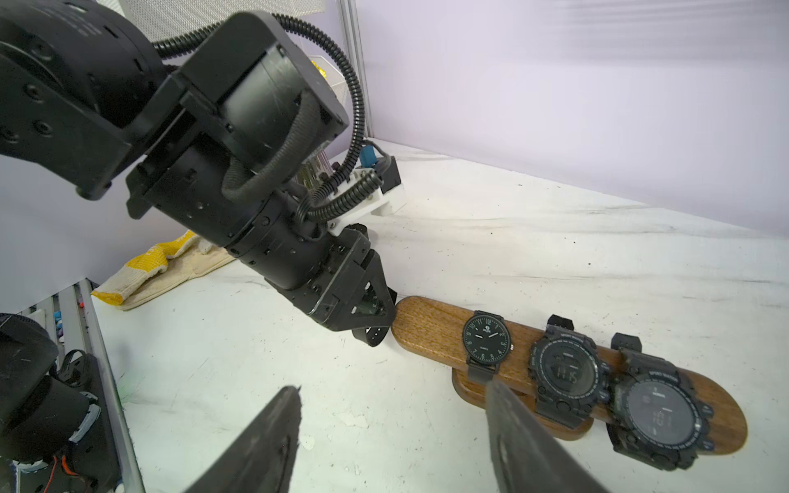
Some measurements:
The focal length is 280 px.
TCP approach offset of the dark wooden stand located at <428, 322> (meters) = 0.139
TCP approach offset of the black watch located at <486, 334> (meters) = 0.118
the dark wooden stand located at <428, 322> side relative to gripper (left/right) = right
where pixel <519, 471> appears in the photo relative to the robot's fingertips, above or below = below
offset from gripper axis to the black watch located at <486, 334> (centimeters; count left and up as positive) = (-8.2, -8.7)
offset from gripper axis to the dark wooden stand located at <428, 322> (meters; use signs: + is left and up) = (-0.035, -0.093)
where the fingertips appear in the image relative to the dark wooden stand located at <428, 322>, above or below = below
